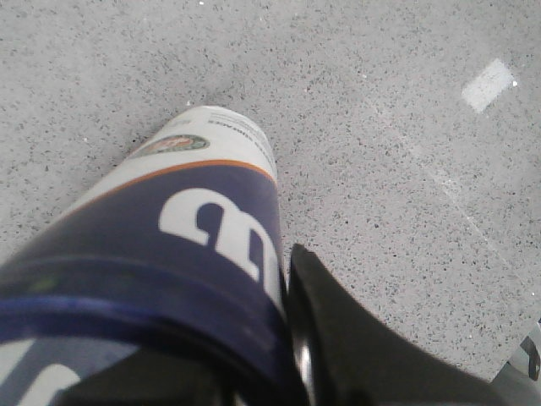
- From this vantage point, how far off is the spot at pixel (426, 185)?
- 31.8 centimeters.
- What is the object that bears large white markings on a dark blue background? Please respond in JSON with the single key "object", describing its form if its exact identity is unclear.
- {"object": "rounded, cylinder-like item"}
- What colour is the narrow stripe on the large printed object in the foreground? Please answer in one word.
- Orange
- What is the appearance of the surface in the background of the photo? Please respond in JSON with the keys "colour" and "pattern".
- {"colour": "grey", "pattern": "speckled"}
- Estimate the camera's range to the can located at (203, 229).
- 9.4 centimeters.
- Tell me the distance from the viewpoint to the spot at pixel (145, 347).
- 7.0 centimeters.
